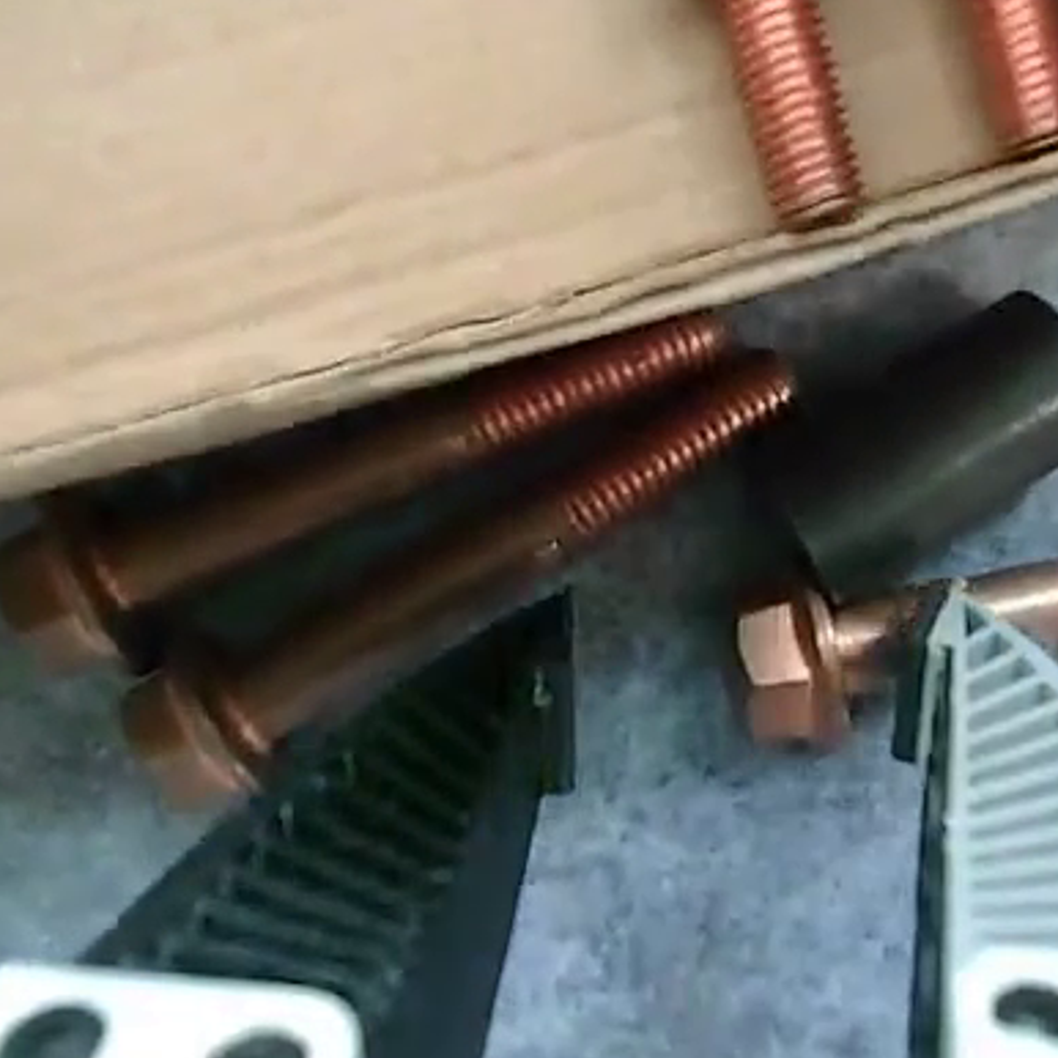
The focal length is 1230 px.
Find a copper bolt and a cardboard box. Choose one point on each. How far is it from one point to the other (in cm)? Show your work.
Copper bolt: at (209, 722), depth ~ 11.4 cm
Cardboard box: at (209, 116), depth ~ 12.2 cm
Gap in the image plane ~ 5.8 cm
Depth gap = 12.2 - 11.4 = 0.8 cm
Total distance = sqrt(gap in the image plane**2 + depth gap**2) = sqrt(5.8**2 + 0.8**2) = 5.9 cm
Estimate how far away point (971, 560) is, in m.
0.129
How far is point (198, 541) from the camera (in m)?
0.118
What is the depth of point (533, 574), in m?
0.123
